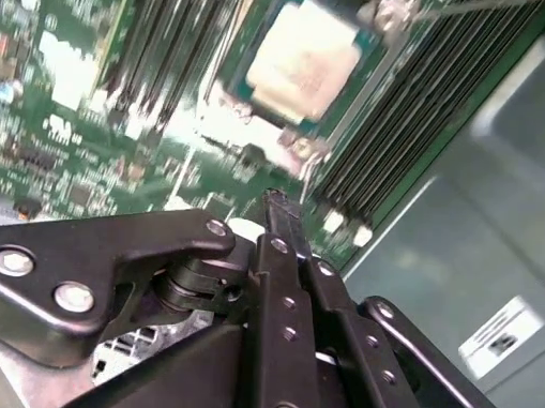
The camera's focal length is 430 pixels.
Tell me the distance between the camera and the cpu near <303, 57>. I'd estimate 194 millimetres.
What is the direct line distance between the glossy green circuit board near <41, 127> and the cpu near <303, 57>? The distance is about 138 millimetres.
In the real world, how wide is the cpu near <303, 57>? I'd put it at 43 millimetres.
